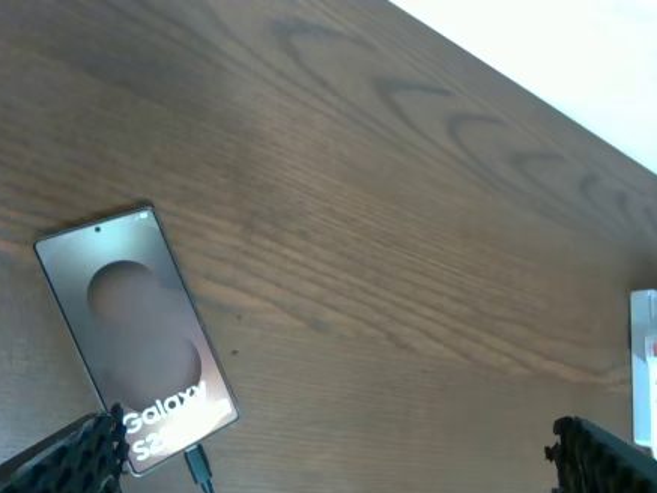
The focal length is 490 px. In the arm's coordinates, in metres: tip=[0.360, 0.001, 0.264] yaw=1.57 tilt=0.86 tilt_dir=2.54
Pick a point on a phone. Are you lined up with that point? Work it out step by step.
Phone: at (118, 286)
Going straight down, the gripper lands at: (122, 396)
Error right in the image ≈ -0.010 m
Error up in the image ≈ 0.070 m
Image right, in the arm's axes = (cos(yaw), sin(yaw)) = (cos(1.57), sin(1.57)) = (0.001, 1.000)
Image up, in the arm's axes = (-sin(yaw), cos(yaw)) = (-1.000, 0.001)
Move = error right × image right + error up × image up = -0.010 × (0.001, 1.000) + 0.070 × (-1.000, 0.001) = (-0.070, -0.010) m
New position = tip + move = (0.360, 0.001) + (-0.070, -0.010) = (0.290, -0.009) m
Distance to move = √((-0.070)² + (-0.010)²) = 0.071 m
Lined up (within 0.02 m)? 0.071 ≥ 0.02, so no
